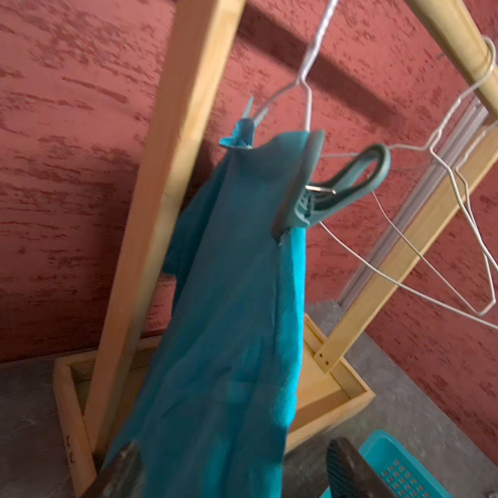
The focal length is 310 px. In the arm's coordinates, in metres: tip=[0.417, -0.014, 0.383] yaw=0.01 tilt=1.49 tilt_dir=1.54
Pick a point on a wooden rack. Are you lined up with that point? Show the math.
Wooden rack: pixel (164, 218)
Where the gripper would land, going straight down: below the image
Gap right in the image: about -0.049 m
Gap up in the image: about 0.151 m
Image right, in the arm's axes = (cos(yaw), sin(yaw)) = (cos(0.01), sin(0.01)) = (1.000, 0.010)
Image up, in the arm's axes = (-sin(yaw), cos(yaw)) = (-0.010, 1.000)
Move = gap right * image right + gap up * image up = -0.049 * (1.000, 0.010) + 0.151 * (-0.010, 1.000) = (-0.051, 0.151) m
New position = tip + move = (0.417, -0.014) + (-0.051, 0.151) = (0.366, 0.137) m
Distance to move = sqrt((-0.051)^2 + 0.151^2) = 0.159 m
Lined up (within 0.02 m)? 0.159 >= 0.02, so no
